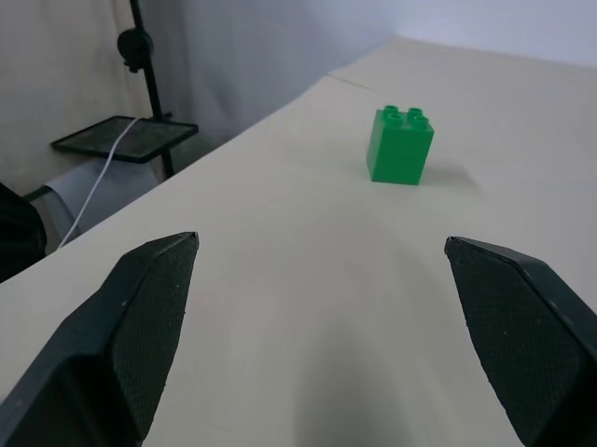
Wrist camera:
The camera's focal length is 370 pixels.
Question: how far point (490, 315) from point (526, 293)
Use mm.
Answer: 14 millimetres

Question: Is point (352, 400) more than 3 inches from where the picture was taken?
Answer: yes

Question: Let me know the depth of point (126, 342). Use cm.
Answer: 6.1 centimetres

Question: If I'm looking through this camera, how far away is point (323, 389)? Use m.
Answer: 0.126 metres

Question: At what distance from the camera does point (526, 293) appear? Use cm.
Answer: 6.9 centimetres

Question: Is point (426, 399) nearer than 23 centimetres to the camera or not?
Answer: yes

